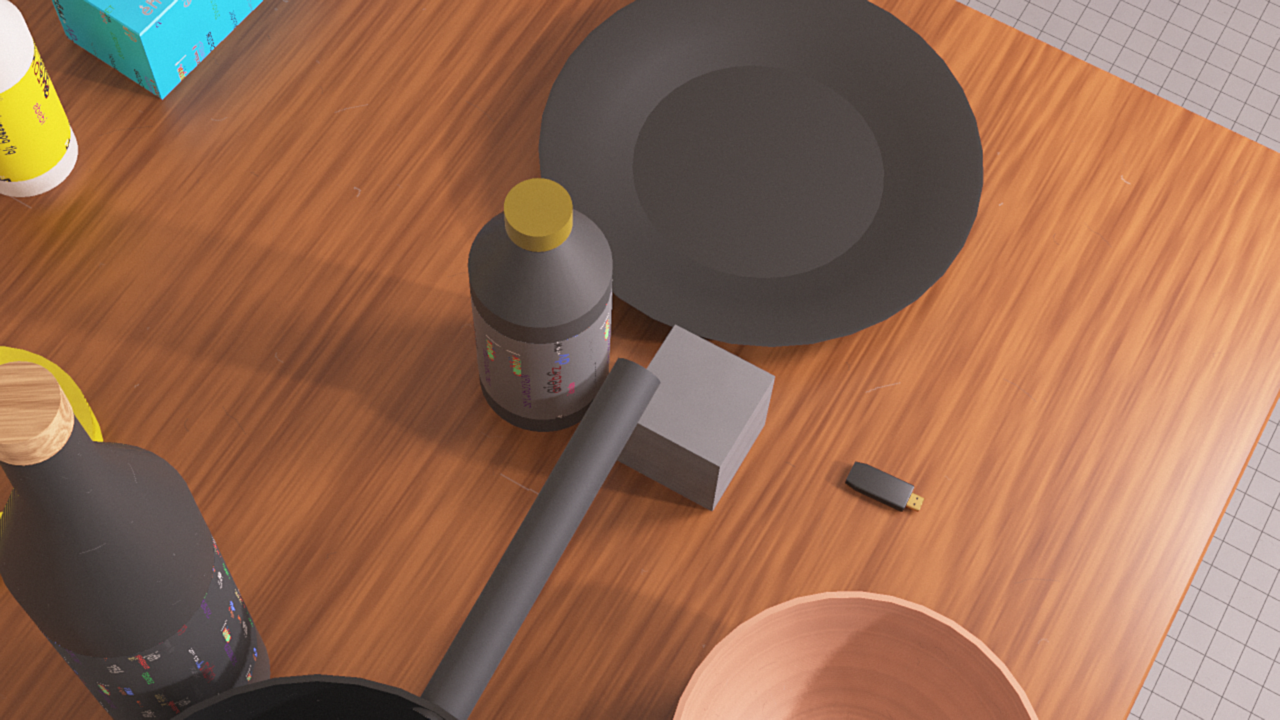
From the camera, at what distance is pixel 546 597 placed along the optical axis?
34.80 inches

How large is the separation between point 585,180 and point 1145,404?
317 mm

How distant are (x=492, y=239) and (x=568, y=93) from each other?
19.8cm

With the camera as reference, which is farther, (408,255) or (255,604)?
(408,255)

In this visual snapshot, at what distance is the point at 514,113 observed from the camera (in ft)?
3.322

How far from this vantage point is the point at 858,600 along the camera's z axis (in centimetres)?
83.2

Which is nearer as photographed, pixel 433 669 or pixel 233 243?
pixel 433 669

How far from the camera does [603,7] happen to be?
1048 millimetres

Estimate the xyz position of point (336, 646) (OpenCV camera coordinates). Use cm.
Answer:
(-14.5, 13.7, 86.9)

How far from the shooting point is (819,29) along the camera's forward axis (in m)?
1.029

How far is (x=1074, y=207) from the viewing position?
0.996 metres

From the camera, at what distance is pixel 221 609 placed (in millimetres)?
749

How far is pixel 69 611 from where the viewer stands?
67.2 cm

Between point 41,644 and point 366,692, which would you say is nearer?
point 366,692

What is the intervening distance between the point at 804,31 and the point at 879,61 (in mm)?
46

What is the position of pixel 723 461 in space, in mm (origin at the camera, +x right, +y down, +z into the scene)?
(39, 48, 859)

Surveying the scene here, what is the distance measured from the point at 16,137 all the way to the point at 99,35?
9.0 centimetres

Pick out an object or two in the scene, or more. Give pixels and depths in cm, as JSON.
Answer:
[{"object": "block", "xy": [698, 418], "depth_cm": 86.9}, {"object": "plate", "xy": [766, 163], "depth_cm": 99.8}]
